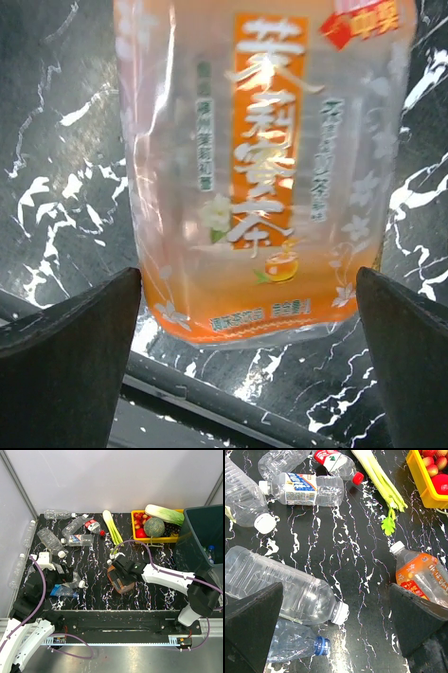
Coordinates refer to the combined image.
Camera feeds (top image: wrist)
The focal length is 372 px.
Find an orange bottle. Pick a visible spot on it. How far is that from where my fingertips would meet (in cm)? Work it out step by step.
Where the fingertips would meet: pixel (249, 279), depth ≈ 14.9 cm
Orange bottle: pixel (259, 170), depth ≈ 12.0 cm
Forward = object depth - fingertip depth = 12.0 - 14.9 = -2.9 cm
Right of the fingertips ≈ 0.4 cm
Down from the fingertips ≈ -3.9 cm
Total distance = sqrt(forward^2 + right^2 + down^2) = sqrt((-2.9)^2 + 0.4^2 + (-3.9)^2) = 4.9 cm
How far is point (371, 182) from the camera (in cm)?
13.4
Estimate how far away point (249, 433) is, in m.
0.286
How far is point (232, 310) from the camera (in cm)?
13.9
